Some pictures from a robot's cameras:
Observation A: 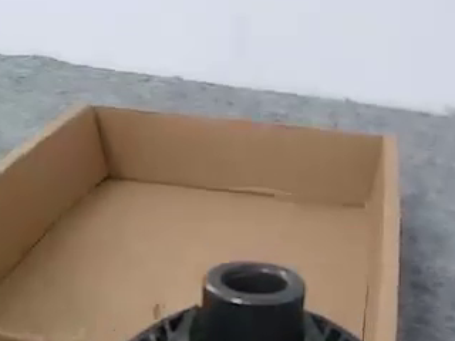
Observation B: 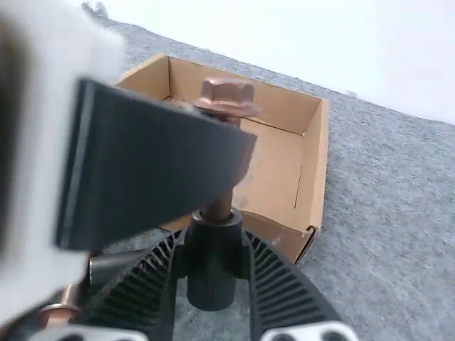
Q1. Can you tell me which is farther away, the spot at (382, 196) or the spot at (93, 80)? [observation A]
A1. the spot at (93, 80)

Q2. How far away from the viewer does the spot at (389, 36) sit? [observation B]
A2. 352mm

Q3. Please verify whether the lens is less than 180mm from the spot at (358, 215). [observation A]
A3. nope

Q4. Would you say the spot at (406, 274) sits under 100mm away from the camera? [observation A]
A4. nope

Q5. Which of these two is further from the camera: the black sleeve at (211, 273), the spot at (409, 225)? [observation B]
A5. the spot at (409, 225)

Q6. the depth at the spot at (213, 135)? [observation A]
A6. 317mm

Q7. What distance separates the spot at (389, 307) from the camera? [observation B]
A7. 178mm

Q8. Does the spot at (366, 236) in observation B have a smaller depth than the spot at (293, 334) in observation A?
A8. nope

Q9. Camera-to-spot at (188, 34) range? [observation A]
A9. 456mm

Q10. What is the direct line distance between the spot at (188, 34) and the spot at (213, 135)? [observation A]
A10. 160mm

